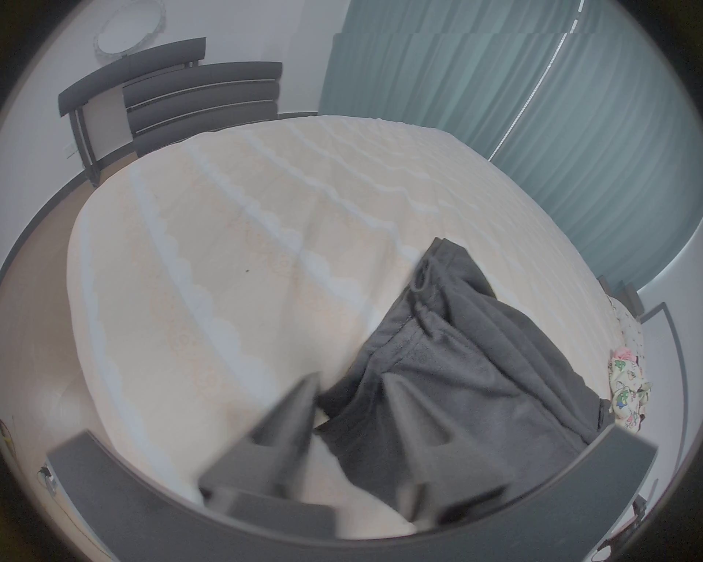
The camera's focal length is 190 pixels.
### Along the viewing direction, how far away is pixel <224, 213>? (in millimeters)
Maybe 135 mm.

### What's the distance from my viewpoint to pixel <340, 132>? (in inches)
Its depth is about 11.9 in.

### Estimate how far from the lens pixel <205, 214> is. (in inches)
Maybe 5.1 in.

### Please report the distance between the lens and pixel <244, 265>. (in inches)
4.6 in or so.

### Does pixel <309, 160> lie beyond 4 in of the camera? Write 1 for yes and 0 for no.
1

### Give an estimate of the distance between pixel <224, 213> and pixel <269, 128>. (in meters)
Roughly 0.216 m in a straight line.

